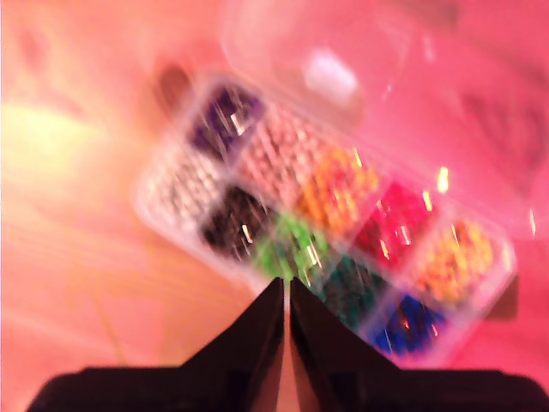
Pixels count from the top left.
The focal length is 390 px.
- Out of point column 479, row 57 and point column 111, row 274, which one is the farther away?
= point column 111, row 274
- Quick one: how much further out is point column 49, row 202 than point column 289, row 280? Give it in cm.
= 2.4
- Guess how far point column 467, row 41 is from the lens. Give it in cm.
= 14.2
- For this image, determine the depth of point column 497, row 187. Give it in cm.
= 14.4
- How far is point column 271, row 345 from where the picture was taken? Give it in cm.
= 9.6
